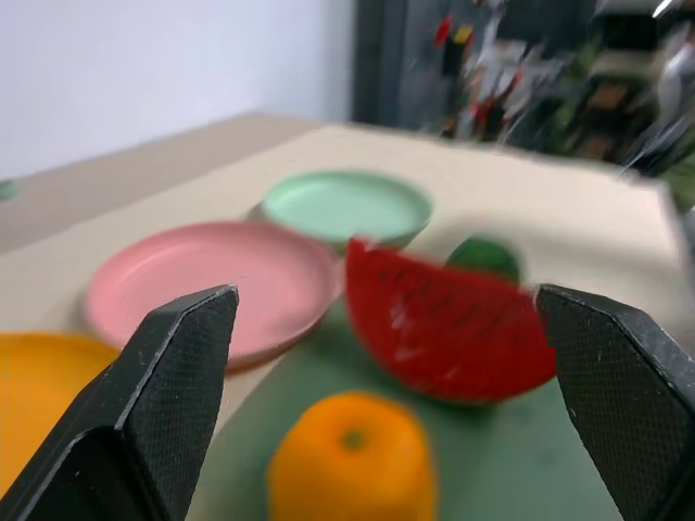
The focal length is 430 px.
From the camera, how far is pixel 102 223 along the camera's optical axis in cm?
47.3

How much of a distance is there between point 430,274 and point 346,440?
119mm

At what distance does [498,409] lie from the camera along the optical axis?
261 millimetres

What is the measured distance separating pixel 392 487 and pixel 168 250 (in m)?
0.31

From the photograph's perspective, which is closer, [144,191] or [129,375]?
[129,375]

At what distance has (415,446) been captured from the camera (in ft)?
0.59

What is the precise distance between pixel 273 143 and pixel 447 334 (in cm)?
60.6

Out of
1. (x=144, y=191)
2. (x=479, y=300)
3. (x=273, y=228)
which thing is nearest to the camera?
(x=479, y=300)

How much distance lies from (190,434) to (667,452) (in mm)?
74

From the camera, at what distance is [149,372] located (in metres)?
0.06

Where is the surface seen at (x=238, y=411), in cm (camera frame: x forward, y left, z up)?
(25.6, 6.5, -9.0)

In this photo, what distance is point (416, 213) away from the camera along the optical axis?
1.636 feet

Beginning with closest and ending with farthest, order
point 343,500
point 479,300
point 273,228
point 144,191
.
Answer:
point 343,500
point 479,300
point 273,228
point 144,191

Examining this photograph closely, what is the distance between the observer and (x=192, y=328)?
3.03 inches

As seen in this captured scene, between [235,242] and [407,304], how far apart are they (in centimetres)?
21.4

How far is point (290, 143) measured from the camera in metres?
0.77

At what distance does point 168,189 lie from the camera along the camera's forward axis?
558 millimetres

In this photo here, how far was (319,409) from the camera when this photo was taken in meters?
0.19

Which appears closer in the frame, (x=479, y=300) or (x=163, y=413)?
(x=163, y=413)

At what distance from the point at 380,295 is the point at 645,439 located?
0.690 ft

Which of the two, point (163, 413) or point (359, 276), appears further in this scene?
point (359, 276)

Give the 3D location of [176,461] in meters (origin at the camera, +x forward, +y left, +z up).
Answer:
(0.068, 0.027, -0.032)

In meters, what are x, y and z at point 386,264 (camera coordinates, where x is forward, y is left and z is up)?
(0.273, -0.024, -0.001)
